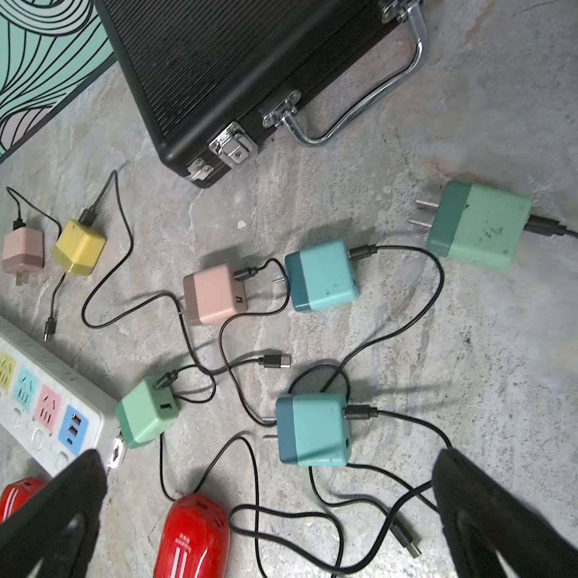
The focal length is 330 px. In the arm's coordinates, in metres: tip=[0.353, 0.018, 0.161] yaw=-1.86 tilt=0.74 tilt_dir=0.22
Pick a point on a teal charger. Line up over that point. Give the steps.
Teal charger: pixel (313, 430)
Spot straight below the gripper: (353, 394)
Offset right in the picture ≈ -0.021 m
Offset up in the picture ≈ -0.019 m
Picture right, in the arm's axes = (cos(yaw), sin(yaw)) = (cos(-1.86), sin(-1.86)) = (-0.285, -0.958)
Picture up, in the arm's axes = (-sin(yaw), cos(yaw)) = (0.958, -0.285)
Move = offset right × picture right + offset up × picture up = -0.021 × (-0.285, -0.958) + (-0.019) × (0.958, -0.285) = (-0.012, 0.026) m
New position = tip + move = (0.353, 0.018) + (-0.012, 0.026) = (0.341, 0.044) m
Distance to move = √((-0.012)² + 0.026²) = 0.029 m
Lined up to begin with (within 0.02 m)? 0.029 ≥ 0.02, so no
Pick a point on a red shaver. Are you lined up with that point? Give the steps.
Red shaver: pixel (191, 541)
Spot straight below the gripper: (353, 394)
Offset right in the picture ≈ -0.116 m
Offset up in the picture ≈ -0.101 m
Picture right, in the arm's axes = (cos(yaw), sin(yaw)) = (cos(-1.86), sin(-1.86)) = (-0.285, -0.958)
Picture up, in the arm's axes = (-sin(yaw), cos(yaw)) = (0.958, -0.285)
Move = offset right × picture right + offset up × picture up = -0.116 × (-0.285, -0.958) + (-0.101) × (0.958, -0.285) = (-0.064, 0.140) m
New position = tip + move = (0.353, 0.018) + (-0.064, 0.140) = (0.289, 0.158) m
Distance to move = √((-0.064)² + 0.140²) = 0.154 m
Lined up (within 0.02 m)? 0.154 ≥ 0.02, so no
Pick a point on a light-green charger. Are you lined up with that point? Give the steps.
Light-green charger: pixel (148, 413)
Spot straight below the gripper: (353, 394)
Offset right in the picture ≈ -0.164 m
Offset up in the picture ≈ -0.022 m
Picture right, in the arm's axes = (cos(yaw), sin(yaw)) = (cos(-1.86), sin(-1.86)) = (-0.285, -0.958)
Picture up, in the arm's axes = (-sin(yaw), cos(yaw)) = (0.958, -0.285)
Move = offset right × picture right + offset up × picture up = -0.164 × (-0.285, -0.958) + (-0.022) × (0.958, -0.285) = (0.026, 0.163) m
New position = tip + move = (0.353, 0.018) + (0.026, 0.163) = (0.379, 0.181) m
Distance to move = √(0.026² + 0.163²) = 0.165 m
Lined up (within 0.02 m)? 0.165 ≥ 0.02, so no
